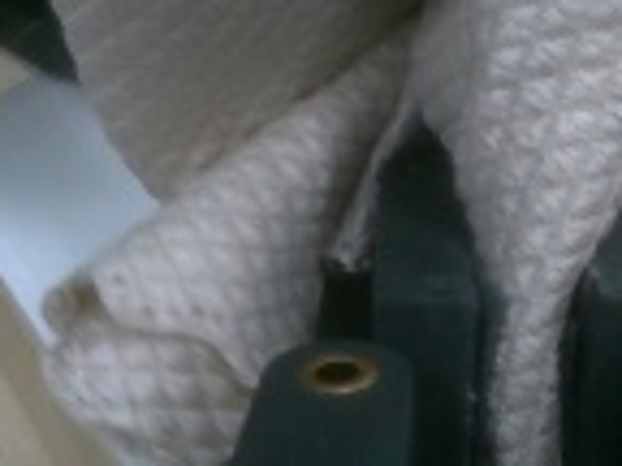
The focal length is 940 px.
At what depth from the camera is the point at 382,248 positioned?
0.080 m

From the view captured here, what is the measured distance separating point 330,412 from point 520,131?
0.028 m

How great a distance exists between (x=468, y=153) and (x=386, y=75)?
0.016 meters

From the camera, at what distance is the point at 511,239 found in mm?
78

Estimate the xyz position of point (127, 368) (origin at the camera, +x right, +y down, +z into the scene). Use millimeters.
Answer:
(-17, 13, 93)

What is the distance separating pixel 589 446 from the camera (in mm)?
75

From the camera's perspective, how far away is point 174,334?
93mm

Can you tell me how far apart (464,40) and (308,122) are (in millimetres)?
20

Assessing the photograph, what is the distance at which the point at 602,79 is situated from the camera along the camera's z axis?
0.075 m

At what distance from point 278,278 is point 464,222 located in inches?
0.81

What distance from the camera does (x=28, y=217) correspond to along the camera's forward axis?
115mm

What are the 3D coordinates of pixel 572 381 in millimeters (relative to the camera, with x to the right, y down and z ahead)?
(22, 12, 76)

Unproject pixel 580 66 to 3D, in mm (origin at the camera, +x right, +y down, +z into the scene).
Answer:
(22, -14, 75)

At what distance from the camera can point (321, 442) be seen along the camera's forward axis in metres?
0.062

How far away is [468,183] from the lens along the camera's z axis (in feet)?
0.266

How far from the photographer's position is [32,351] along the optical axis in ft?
0.417
